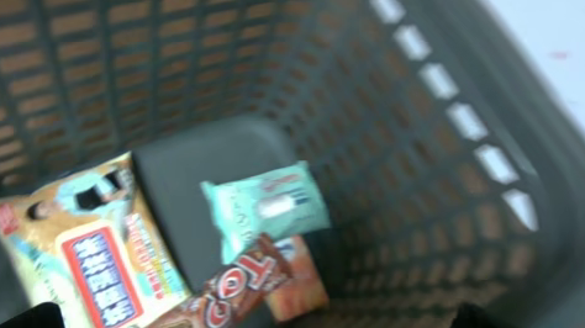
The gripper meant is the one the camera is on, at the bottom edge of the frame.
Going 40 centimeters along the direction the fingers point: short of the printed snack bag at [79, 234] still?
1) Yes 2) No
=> 2
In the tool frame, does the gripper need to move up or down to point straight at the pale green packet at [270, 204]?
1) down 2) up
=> 1
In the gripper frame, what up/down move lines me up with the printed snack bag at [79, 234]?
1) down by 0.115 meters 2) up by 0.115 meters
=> 1
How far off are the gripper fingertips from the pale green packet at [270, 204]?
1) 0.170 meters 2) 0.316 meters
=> 2
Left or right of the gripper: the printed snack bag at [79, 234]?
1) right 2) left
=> 2
